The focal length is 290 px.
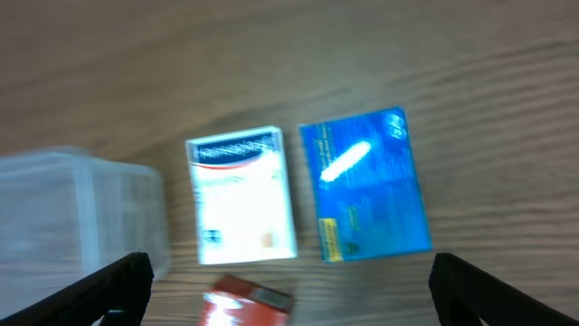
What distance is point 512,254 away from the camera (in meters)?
0.233

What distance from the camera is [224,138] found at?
251mm

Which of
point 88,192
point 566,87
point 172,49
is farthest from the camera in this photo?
point 172,49

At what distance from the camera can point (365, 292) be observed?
255 millimetres

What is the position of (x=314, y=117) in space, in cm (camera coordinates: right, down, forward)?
(2.6, -4.1, 27.4)

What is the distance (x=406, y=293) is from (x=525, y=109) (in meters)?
0.181

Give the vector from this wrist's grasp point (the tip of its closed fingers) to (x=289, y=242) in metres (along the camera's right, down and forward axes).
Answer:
(0.003, 0.030, 0.140)

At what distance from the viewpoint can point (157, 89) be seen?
1.022ft

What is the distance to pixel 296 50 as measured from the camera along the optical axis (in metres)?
0.281

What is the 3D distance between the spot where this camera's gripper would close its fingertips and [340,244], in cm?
14.8

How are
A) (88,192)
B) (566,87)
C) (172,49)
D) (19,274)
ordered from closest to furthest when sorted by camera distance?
(88,192) → (566,87) → (172,49) → (19,274)

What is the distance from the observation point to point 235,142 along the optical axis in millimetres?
248

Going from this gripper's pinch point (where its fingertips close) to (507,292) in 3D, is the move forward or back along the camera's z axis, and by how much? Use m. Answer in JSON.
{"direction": "back", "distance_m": 0.029}

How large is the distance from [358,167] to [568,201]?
0.165 meters

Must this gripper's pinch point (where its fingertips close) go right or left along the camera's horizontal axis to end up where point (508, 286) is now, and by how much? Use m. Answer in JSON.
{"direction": "right", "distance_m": 0.052}

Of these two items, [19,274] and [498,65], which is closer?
[498,65]

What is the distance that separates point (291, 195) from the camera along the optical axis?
0.274 metres

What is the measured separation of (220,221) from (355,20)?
0.218m

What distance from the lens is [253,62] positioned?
0.290 m

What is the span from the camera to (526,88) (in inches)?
9.36

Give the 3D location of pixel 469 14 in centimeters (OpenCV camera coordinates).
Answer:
(15.7, -12.6, 25.0)

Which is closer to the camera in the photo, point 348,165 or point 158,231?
point 348,165

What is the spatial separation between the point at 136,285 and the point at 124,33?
12.92 inches

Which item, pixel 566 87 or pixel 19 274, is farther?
pixel 19 274

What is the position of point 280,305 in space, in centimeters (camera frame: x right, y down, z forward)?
(-0.5, 12.3, 25.0)

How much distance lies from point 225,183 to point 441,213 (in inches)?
7.22

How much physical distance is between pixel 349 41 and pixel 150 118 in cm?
21.7
